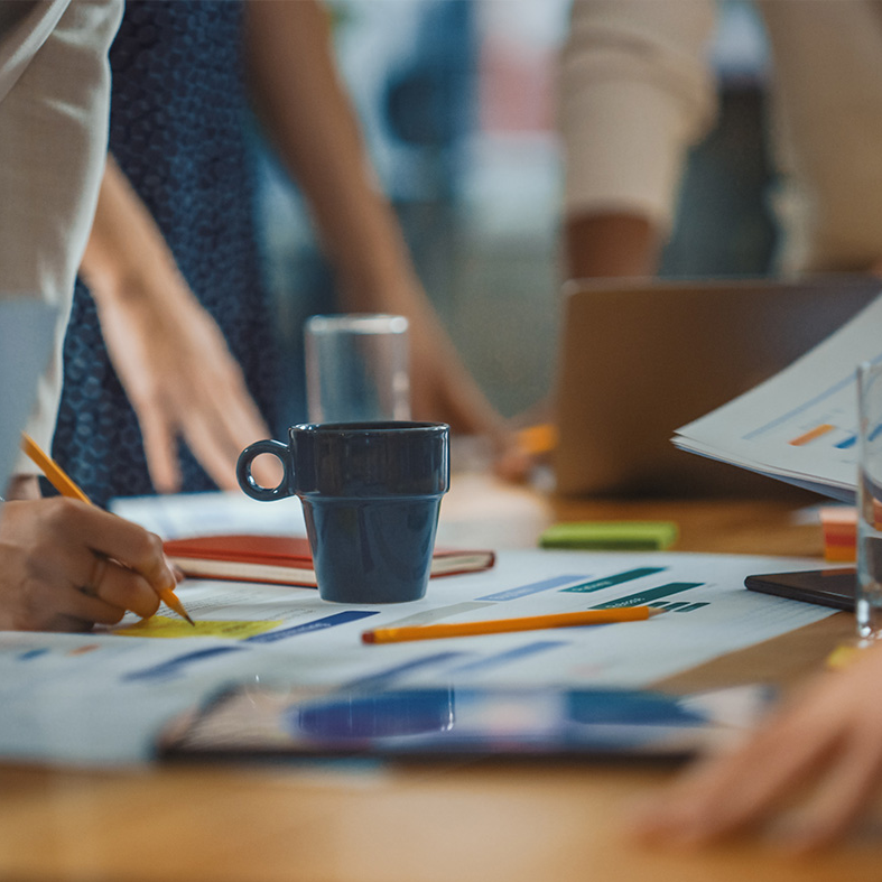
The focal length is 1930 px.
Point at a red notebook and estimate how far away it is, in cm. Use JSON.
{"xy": [282, 559], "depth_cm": 112.0}
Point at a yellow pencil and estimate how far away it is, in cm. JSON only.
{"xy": [509, 625], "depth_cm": 94.3}
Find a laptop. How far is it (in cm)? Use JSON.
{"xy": [677, 374], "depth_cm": 146.0}
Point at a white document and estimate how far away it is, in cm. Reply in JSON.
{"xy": [880, 334], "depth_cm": 124.9}
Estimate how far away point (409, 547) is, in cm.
102.5
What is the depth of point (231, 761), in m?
0.75
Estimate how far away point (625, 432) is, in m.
1.49
